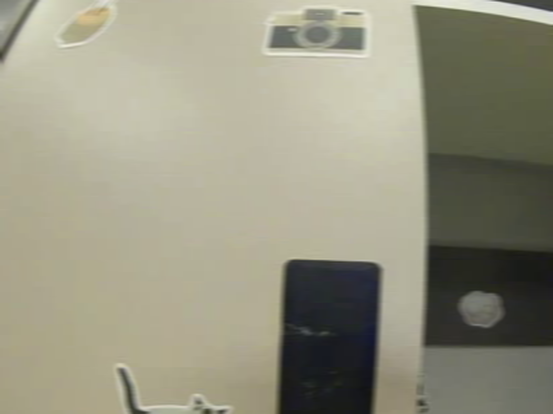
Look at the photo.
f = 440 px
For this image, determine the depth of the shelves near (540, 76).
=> 240 mm.
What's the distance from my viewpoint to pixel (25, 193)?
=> 186 mm.
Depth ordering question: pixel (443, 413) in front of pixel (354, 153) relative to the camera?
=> No.
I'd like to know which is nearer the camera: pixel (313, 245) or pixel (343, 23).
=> Pixel (313, 245).
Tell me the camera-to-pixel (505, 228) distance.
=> 426 mm.
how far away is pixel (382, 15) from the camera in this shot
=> 183 mm.
